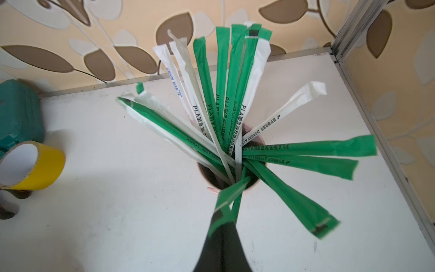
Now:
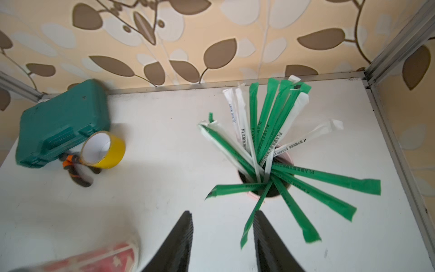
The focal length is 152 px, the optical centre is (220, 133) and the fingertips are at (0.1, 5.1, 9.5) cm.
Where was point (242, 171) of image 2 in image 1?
[204, 163]
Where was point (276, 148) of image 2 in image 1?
[244, 131]
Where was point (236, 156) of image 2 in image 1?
[191, 144]
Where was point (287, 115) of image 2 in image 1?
[248, 77]
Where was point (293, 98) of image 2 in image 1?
[251, 50]
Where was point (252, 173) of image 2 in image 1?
[219, 165]
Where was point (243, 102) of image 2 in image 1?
[182, 60]
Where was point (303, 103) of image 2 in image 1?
[264, 56]
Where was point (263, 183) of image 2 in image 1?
[236, 175]
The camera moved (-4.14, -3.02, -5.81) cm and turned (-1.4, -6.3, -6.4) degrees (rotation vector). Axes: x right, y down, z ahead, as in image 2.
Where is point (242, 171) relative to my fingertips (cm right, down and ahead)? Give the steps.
Match in image 1: (204, 163)
Lens distortion: small
Corrected for the turn = (204, 163) rotated by (1.4, 6.3, 6.4) degrees = (218, 158)
Disparity in x = 218 - 242 = -24 px
Pixels from centre = 218 - 220 = -2 px
Depth = (focal length * move right - pixels from centre * move ahead) / disparity = (152 * (-4.14) - (-2) * (-5.81)) / (-24) = (-629.28 - 11.62) / (-24) = -640.9 / (-24) = 26.7 cm
Right of the camera ≈ 3.8 cm
Down from the camera ≈ 6.2 cm
From the fingertips = (right, down, depth) - fingertips = (3.8, 6.2, 26.7) - (0.1, 5.1, 9.5) = (3.7, 1.1, 17.2) cm
Between the fingers? no
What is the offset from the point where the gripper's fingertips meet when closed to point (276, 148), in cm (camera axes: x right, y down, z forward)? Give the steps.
Match in image 1: (244, 131)
Lens distortion: small
Corrected for the turn = (244, 131) rotated by (1.4, 6.3, 6.4) degrees = (262, 131)
Disparity in y = 131 - 148 = -17 px
Pixels from centre = 131 - 133 = -2 px
Depth = (focal length * move down - pixels from centre * move ahead) / disparity = (152 * (-3.02) - (-2) * (-5.81)) / (-17) = (-459.04 - 11.62) / (-17) = -470.66 / (-17) = 27.7 cm
Right of the camera ≈ 10.1 cm
Down from the camera ≈ 2.5 cm
From the fingertips = (right, down, depth) - fingertips = (10.1, 2.5, 27.7) - (0.1, 5.1, 9.5) = (10.0, -2.6, 18.2) cm
Between the fingers? no
